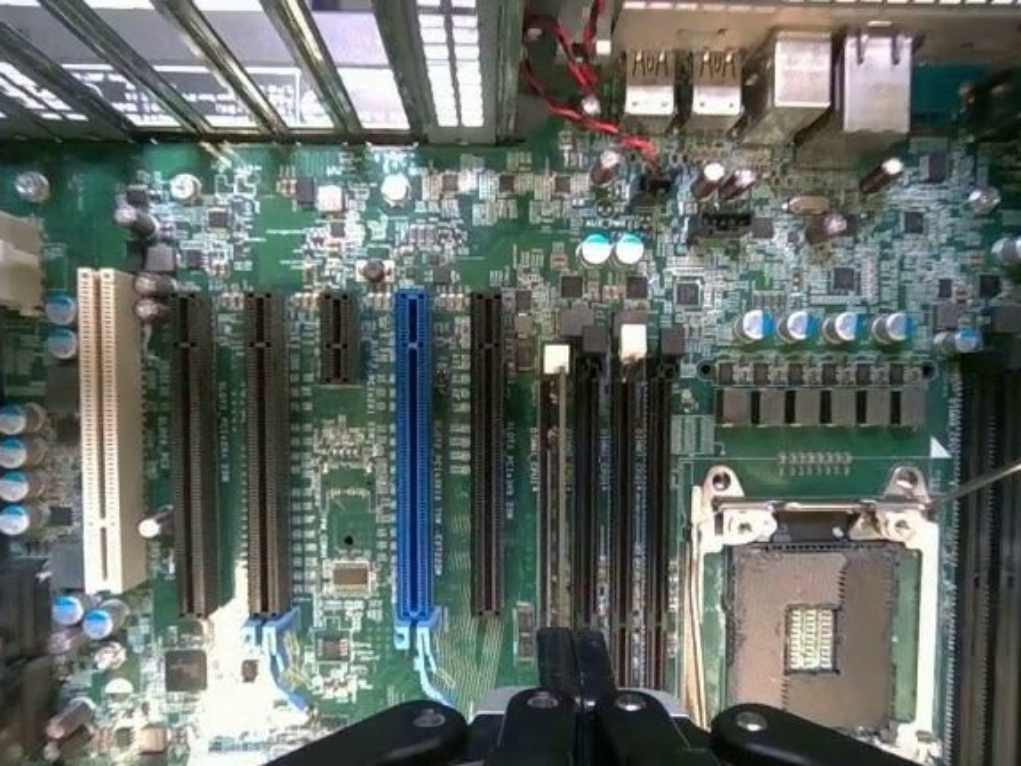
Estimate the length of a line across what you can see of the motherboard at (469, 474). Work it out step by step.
Physical span: about 26.6 cm
Edge pixels: (22, 491), (957, 456)
Span in the image = sqrt((957 - 22)^2 + (491 - 456)^2) = 936 px
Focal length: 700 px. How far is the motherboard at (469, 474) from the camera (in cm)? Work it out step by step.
Distance from the camera = focal length * physical span / span in the image = 700 * 26.6 / 936 = 19.9 cm
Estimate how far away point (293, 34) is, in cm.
14.0
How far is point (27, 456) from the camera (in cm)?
19.0
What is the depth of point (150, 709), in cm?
20.1
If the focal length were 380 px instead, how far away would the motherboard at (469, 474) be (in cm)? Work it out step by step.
Distance from the camera = focal length * physical span / span in the image = 380 * 26.6 / 936 = 10.8 cm
